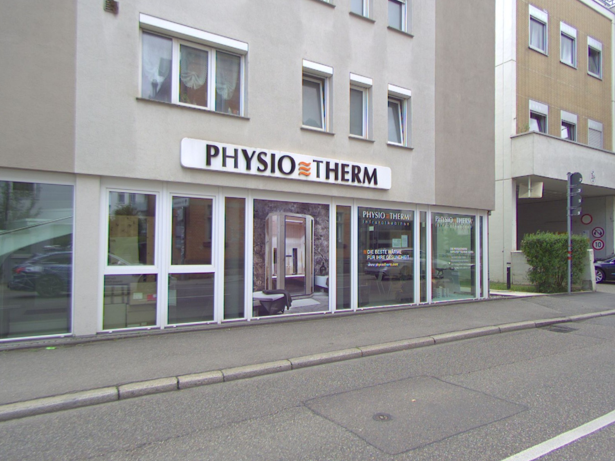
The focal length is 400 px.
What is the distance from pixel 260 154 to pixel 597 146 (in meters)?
20.1

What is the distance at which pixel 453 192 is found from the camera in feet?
36.6

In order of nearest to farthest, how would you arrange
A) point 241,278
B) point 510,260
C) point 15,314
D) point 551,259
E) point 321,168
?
point 241,278 < point 321,168 < point 15,314 < point 551,259 < point 510,260

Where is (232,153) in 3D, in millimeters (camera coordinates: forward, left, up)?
(7511, 1398, 1381)

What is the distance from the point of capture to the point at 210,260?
7.64 meters

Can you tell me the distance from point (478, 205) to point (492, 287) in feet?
10.4

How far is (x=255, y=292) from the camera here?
8.10 metres

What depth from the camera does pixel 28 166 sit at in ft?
19.8

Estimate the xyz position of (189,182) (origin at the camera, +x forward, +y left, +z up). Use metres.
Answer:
(7.46, 2.20, 0.86)

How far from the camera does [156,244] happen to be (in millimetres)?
7115

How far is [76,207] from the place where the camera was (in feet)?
20.9

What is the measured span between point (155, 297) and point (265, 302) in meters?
2.22

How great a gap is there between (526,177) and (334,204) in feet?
34.7

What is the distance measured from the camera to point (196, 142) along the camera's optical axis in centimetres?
726

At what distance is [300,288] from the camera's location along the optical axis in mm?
8651

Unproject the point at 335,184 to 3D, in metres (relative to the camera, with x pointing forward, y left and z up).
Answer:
(8.99, -0.62, 0.97)

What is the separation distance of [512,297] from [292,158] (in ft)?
23.7

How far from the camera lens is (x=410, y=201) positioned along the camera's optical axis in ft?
34.4

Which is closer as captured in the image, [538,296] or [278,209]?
[278,209]

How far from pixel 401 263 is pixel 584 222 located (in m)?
15.1

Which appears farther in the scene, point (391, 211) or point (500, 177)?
point (500, 177)

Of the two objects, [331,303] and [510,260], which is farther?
[510,260]

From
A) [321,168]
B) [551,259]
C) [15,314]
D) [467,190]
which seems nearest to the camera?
[321,168]
